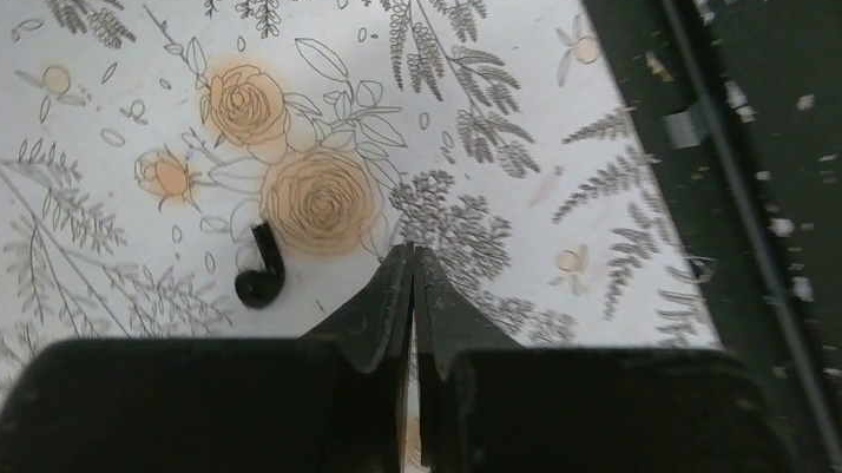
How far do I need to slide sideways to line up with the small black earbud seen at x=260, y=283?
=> left 56 mm
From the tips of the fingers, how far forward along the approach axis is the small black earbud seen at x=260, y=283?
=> approx. 12 mm
